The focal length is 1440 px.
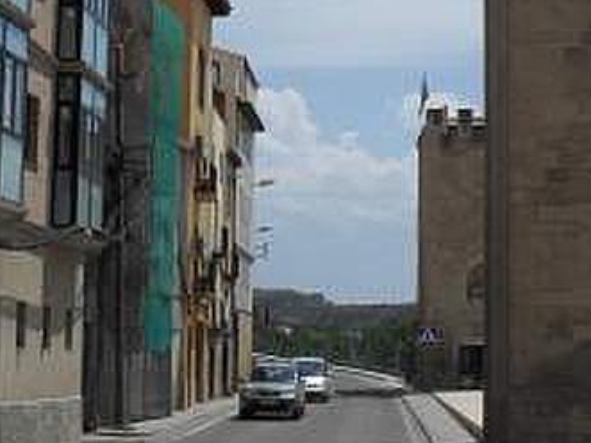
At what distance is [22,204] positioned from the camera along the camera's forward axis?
23.7m

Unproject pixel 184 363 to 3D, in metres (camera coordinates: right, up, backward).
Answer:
(-3.59, -4.64, -47.86)

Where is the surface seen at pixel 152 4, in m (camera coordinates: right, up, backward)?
(-3.99, 6.09, -40.73)

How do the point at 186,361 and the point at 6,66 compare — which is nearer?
the point at 6,66

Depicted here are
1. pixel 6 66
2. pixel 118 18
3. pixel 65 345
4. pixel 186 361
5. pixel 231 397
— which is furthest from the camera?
pixel 231 397

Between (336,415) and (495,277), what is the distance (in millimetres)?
16323

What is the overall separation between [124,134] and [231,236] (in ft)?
86.3

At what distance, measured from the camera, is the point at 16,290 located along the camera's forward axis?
25321mm

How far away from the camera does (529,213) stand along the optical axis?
2478 centimetres

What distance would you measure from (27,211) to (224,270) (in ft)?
114

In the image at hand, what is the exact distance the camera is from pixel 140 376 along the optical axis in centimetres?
3933

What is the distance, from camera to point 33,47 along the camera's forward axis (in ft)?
83.5

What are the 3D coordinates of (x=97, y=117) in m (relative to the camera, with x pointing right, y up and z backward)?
(-3.88, 2.06, -28.77)

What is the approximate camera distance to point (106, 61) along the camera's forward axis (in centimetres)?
3003

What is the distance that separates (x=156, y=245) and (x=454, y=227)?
29.6m

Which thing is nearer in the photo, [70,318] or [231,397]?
[70,318]

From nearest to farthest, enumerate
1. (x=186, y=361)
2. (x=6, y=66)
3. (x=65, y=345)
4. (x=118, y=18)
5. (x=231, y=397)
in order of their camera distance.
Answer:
(x=6, y=66) < (x=65, y=345) < (x=118, y=18) < (x=186, y=361) < (x=231, y=397)

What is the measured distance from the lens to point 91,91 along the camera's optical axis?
2826cm

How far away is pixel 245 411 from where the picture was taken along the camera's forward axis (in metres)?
42.7

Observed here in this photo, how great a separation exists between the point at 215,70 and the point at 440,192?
16266 millimetres

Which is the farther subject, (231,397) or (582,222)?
(231,397)

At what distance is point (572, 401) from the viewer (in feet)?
80.4

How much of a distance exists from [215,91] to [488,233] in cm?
2712
